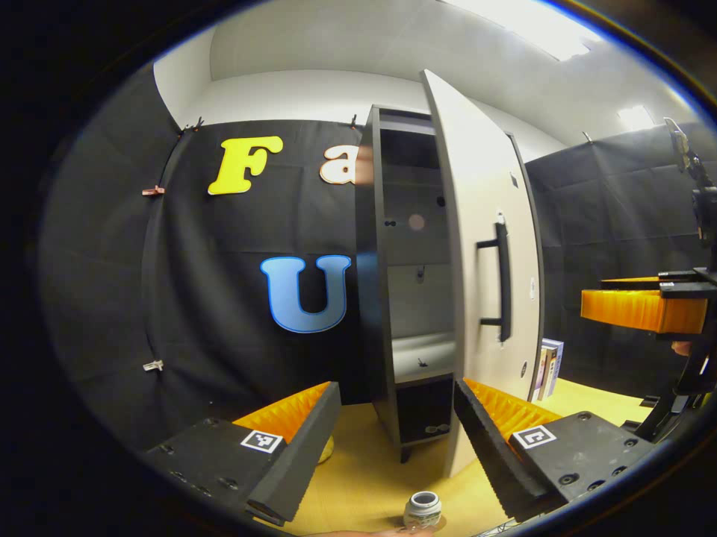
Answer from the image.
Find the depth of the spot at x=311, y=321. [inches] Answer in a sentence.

Seen from the camera, the spot at x=311, y=321 lies at a depth of 32.4 inches.

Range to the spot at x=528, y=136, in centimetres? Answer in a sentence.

In this image, the depth of the spot at x=528, y=136 is roughly 145.8 centimetres.

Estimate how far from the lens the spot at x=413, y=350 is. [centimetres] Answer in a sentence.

Seen from the camera, the spot at x=413, y=350 lies at a depth of 54.6 centimetres.

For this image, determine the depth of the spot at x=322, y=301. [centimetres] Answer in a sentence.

The spot at x=322, y=301 has a depth from the camera of 84.0 centimetres.

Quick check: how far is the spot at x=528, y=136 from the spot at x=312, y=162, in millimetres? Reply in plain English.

Straight-line distance, the spot at x=528, y=136 to the spot at x=312, y=162: 2023 millimetres.

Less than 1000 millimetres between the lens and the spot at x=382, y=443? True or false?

True

